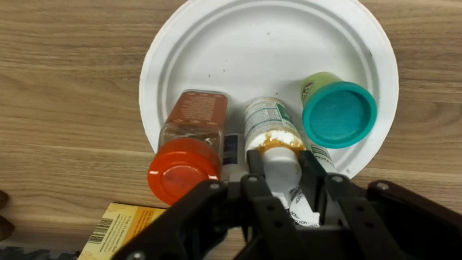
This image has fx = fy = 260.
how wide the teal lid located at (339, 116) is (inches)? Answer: I'd put it at 2.0 in.
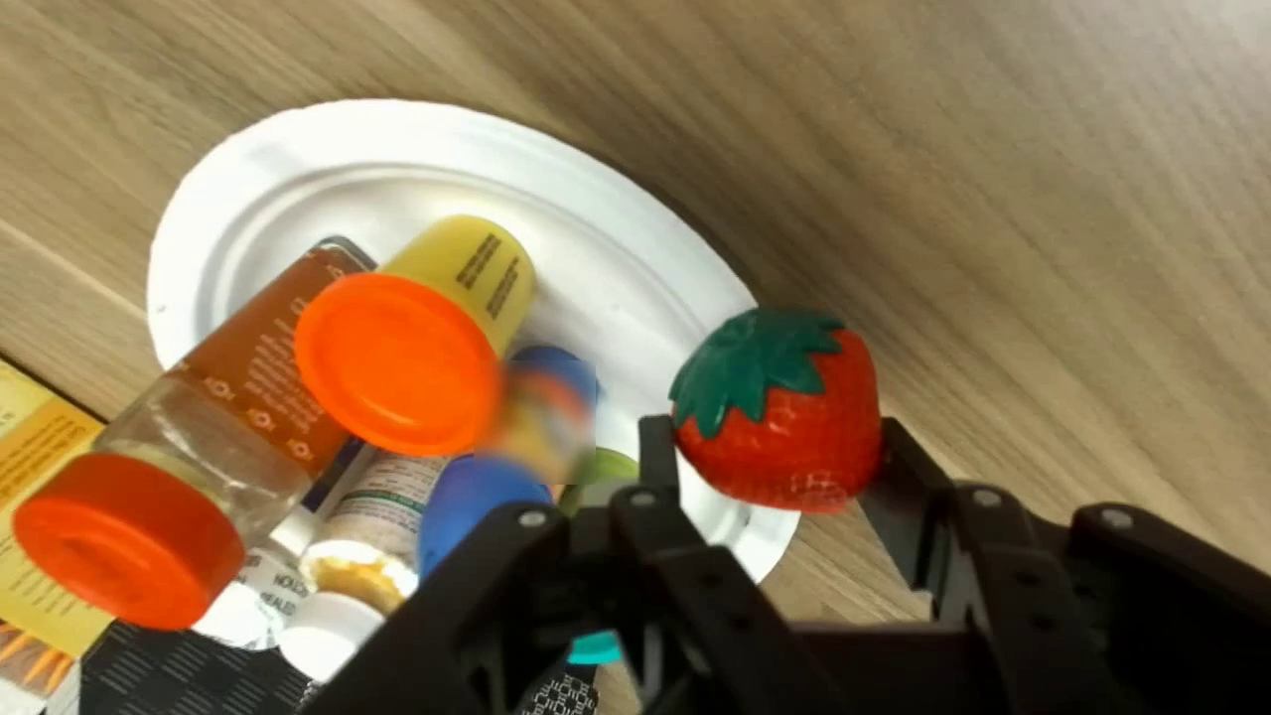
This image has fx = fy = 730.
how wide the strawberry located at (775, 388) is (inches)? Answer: I'd put it at 1.8 in.
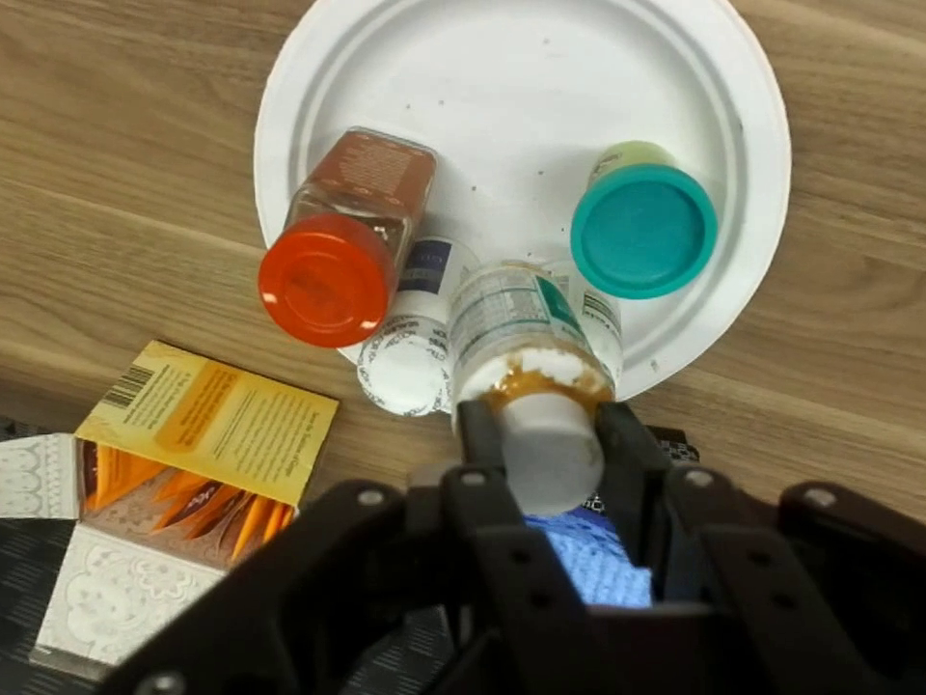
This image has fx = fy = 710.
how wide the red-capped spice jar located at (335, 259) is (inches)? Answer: I'd put it at 1.7 in.
